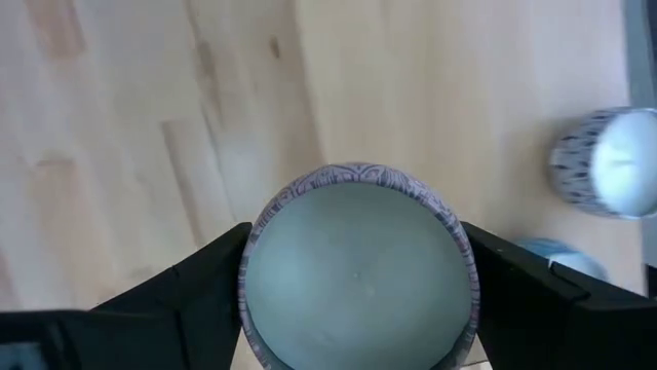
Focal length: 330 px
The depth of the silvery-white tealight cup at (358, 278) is 3.3 in.
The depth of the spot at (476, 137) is 7.9 in.
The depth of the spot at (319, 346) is 3.4 in.
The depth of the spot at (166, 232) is 13.2 in.
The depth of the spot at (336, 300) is 3.4 in.
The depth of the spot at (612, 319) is 2.1 in.
